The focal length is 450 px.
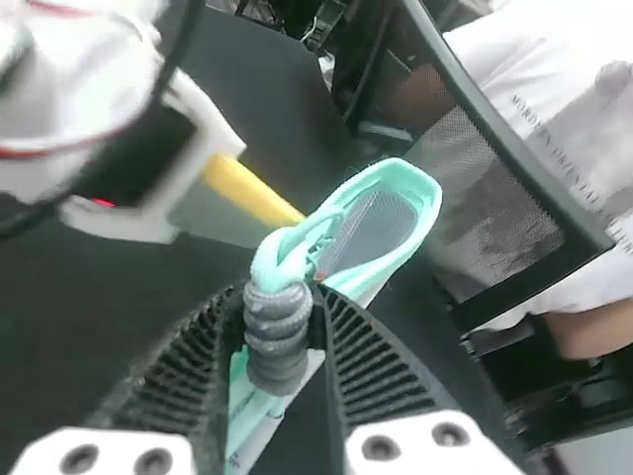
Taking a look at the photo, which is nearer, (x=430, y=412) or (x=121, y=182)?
(x=430, y=412)

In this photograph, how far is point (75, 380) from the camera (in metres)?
0.28

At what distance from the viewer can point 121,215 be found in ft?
0.39

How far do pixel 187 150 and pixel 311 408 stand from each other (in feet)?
0.94

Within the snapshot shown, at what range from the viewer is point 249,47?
24.77 inches

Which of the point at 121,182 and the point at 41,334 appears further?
the point at 41,334

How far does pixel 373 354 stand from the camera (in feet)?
0.32

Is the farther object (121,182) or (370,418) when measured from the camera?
(121,182)

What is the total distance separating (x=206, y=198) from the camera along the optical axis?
122mm

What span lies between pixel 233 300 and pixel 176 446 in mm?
53

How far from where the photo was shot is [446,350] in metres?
0.48

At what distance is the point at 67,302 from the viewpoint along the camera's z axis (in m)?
0.30

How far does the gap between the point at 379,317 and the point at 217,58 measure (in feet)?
1.23

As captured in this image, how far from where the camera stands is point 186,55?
0.54 meters

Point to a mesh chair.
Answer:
[475, 198]

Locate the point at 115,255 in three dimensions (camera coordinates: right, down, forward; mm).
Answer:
(-146, 18, 336)

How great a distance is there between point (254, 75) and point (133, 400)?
56.5 centimetres

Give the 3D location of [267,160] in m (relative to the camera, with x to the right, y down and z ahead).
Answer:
(-0.049, -0.079, 0.504)
